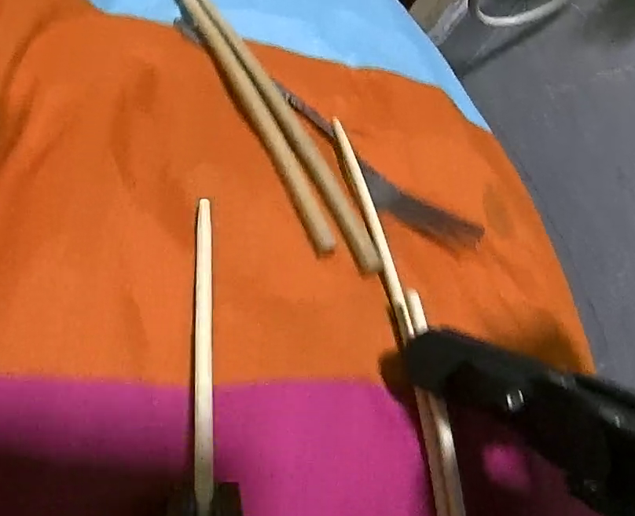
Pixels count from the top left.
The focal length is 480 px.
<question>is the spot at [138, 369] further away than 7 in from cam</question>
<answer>no</answer>
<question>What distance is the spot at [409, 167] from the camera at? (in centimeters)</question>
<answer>Estimated at 24.0 cm.</answer>
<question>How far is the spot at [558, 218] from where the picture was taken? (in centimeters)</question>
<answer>Close to 74.9 cm.</answer>
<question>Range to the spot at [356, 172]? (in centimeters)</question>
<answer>20.6 cm, roughly.</answer>
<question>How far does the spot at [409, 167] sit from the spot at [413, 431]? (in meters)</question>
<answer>Somewhere around 0.135 m.</answer>
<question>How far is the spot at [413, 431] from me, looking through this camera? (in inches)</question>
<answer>The camera is 6.0 in from the spot at [413, 431].</answer>
